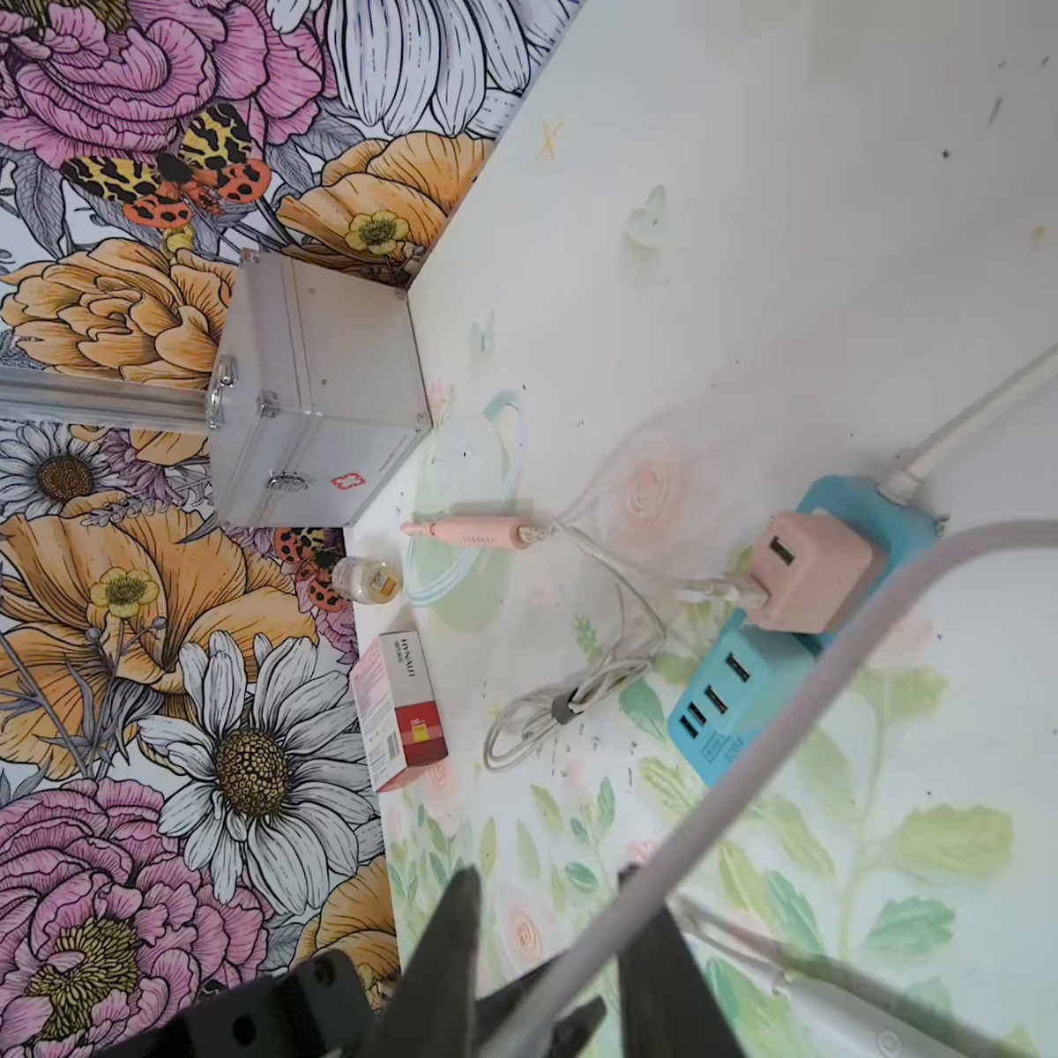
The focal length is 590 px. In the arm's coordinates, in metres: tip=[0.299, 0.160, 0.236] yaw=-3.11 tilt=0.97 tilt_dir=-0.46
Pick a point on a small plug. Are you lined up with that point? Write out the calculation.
Small plug: pixel (820, 563)
Spot straight below the gripper: (1011, 669)
Offset right in the picture ~ -0.041 m
Offset up in the picture ~ 0.039 m
Picture right, in the arm's axes = (cos(yaw), sin(yaw)) = (cos(-3.11), sin(-3.11)) = (-1.000, -0.032)
Picture up, in the arm's axes = (-sin(yaw), cos(yaw)) = (0.032, -1.000)
Move = offset right * picture right + offset up * picture up = -0.041 * (-1.000, -0.032) + 0.039 * (0.032, -1.000) = (0.042, -0.038) m
New position = tip + move = (0.299, 0.160) + (0.042, -0.038) = (0.341, 0.122) m
Length of the move = sqrt(0.042**2 + (-0.038)**2) = 0.057 m
Lined up (within 0.02 m)? 0.057 >= 0.02, so no
